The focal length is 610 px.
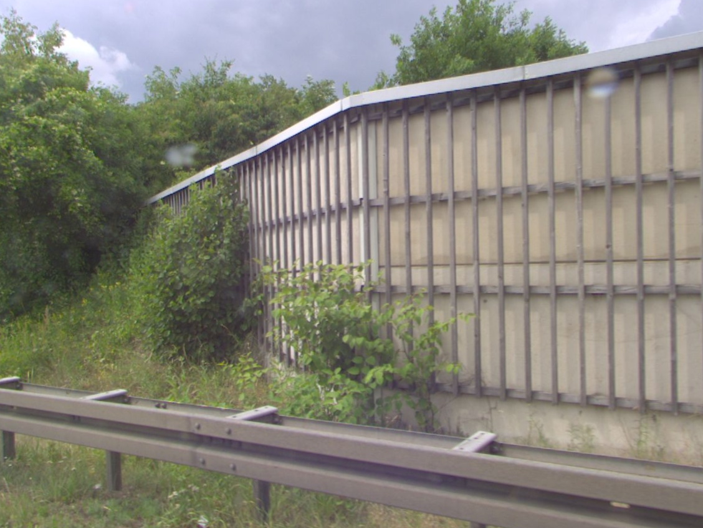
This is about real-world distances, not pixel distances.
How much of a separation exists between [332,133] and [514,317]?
249 centimetres

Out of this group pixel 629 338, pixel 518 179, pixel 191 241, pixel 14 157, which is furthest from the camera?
pixel 14 157

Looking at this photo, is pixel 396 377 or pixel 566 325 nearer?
pixel 566 325

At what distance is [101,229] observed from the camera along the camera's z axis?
40.7 ft

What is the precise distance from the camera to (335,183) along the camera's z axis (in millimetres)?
5908

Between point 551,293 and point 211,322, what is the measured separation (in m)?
4.38

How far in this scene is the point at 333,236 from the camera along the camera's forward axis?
611 cm

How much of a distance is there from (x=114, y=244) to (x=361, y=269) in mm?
8495

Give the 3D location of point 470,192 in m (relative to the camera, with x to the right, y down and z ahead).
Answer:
(0.98, -0.57, 5.13)

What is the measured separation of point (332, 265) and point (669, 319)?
9.76 ft

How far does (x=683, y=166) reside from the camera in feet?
14.4

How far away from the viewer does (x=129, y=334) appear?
369 inches

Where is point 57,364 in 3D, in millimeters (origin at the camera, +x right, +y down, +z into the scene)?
(-4472, 1459, 9106)

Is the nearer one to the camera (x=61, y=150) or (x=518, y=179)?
(x=518, y=179)

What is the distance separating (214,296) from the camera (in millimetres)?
7459

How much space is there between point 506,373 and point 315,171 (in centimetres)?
282

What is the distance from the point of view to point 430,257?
17.1 ft

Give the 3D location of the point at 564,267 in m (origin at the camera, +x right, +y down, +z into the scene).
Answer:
(1.63, 0.03, 4.75)

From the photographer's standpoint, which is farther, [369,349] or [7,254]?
[7,254]

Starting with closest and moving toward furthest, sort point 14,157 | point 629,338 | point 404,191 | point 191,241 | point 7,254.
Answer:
1. point 629,338
2. point 404,191
3. point 191,241
4. point 14,157
5. point 7,254

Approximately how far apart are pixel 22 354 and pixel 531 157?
8.57m

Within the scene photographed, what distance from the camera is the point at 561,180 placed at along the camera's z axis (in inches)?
188

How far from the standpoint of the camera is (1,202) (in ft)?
35.4
